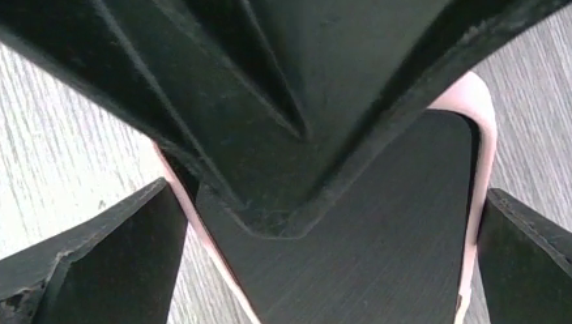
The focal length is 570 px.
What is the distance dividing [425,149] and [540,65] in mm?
162

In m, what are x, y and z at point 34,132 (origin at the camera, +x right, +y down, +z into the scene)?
(-0.100, -0.012, 0.236)

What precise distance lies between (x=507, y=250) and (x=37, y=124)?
0.192 meters

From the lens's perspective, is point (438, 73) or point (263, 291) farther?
point (263, 291)

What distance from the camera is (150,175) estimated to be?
0.779 ft

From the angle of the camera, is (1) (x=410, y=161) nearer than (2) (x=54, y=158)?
Yes

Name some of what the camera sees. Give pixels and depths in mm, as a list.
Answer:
- phone (372, 268): 146 mm

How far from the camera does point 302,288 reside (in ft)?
0.513

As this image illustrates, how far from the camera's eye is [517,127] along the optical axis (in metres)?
0.247

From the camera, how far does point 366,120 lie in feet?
0.259

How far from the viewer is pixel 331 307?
0.528 feet

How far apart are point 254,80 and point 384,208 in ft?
0.217

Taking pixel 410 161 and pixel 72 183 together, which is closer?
pixel 410 161

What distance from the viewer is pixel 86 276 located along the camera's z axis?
0.095 meters

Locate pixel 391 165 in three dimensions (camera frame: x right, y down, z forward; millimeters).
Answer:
(23, 1, 123)

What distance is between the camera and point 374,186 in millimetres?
128

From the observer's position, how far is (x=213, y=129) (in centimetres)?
8.4

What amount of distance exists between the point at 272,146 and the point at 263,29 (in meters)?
0.022
